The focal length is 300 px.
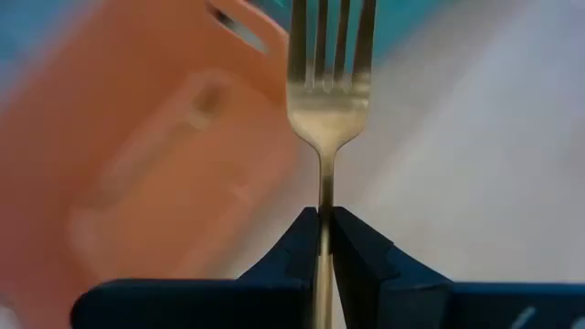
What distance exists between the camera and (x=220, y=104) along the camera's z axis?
0.286 meters

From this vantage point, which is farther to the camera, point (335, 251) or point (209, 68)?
point (209, 68)

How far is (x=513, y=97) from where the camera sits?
24.6 cm

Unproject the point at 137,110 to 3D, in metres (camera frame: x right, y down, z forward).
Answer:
(-0.152, -0.055, 0.283)

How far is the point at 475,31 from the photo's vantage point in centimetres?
26.5

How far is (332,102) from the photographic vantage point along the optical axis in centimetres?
10.2

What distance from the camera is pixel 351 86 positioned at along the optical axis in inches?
3.98

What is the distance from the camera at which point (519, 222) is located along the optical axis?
8.77 inches

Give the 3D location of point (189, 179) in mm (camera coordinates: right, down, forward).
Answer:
(-97, 11, 271)

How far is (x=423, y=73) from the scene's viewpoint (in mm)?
263

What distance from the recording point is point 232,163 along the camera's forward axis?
270mm

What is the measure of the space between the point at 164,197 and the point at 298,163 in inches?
4.97

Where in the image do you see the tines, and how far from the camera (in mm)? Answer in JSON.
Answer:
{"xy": [331, 33], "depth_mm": 99}

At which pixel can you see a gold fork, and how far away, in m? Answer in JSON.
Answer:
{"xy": [331, 82], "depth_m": 0.101}

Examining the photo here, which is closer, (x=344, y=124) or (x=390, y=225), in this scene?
(x=344, y=124)

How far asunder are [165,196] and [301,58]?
0.711ft

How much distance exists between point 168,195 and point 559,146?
0.330m

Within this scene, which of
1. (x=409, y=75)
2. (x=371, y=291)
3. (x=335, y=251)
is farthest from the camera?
(x=409, y=75)

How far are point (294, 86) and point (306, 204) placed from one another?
6.25 inches
